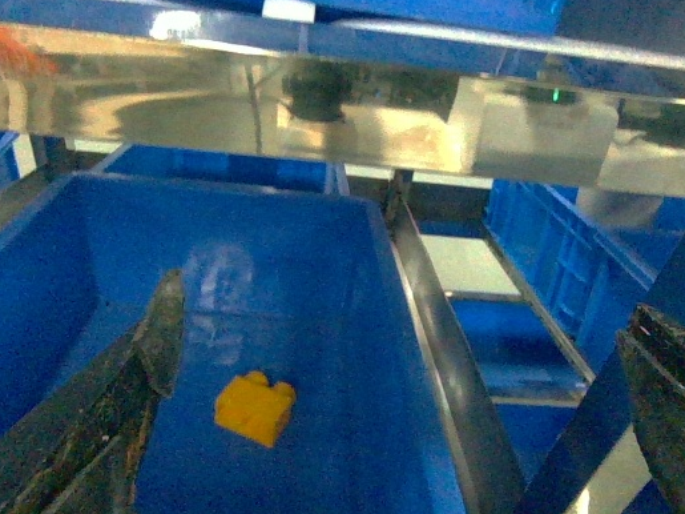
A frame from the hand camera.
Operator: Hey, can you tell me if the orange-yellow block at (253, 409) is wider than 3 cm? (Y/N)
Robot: Y.
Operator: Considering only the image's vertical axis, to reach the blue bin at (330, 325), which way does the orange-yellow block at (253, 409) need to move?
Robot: Up.
